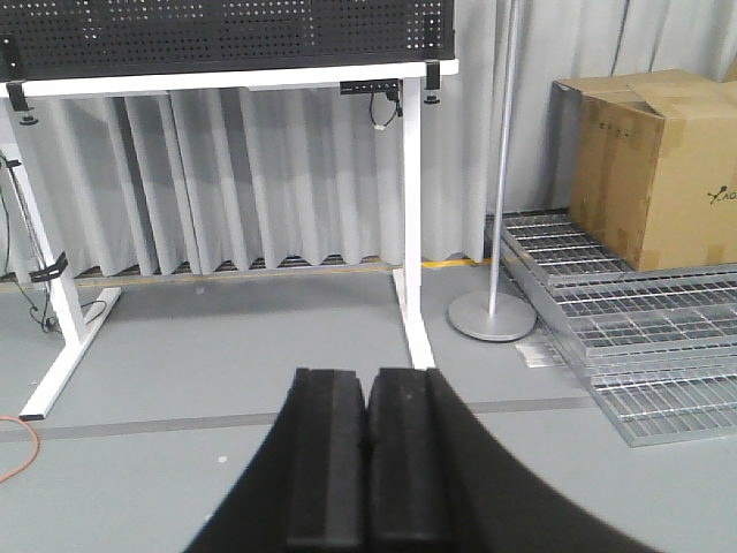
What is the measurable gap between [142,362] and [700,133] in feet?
5.635

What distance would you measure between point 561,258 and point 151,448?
1337 mm

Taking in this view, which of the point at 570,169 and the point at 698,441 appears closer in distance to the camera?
the point at 698,441

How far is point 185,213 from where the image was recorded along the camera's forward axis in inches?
82.42

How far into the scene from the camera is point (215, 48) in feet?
4.033

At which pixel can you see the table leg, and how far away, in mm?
(413, 229), 1692 mm

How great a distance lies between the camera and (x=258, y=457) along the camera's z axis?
0.094 meters

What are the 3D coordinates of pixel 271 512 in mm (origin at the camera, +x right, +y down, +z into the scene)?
(-13, 35, 80)

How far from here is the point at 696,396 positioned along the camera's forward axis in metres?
1.499

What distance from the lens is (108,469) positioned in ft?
4.476

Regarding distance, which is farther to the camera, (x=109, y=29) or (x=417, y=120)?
(x=417, y=120)

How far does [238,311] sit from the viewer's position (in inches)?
79.08

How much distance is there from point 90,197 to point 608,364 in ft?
5.930

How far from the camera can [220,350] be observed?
1.795 m

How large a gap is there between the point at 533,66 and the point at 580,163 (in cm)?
41.3

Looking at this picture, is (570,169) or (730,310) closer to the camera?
(730,310)

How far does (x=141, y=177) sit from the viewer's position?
81.05 inches

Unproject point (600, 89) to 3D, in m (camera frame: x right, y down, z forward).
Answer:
(0.786, -0.571, 1.934)
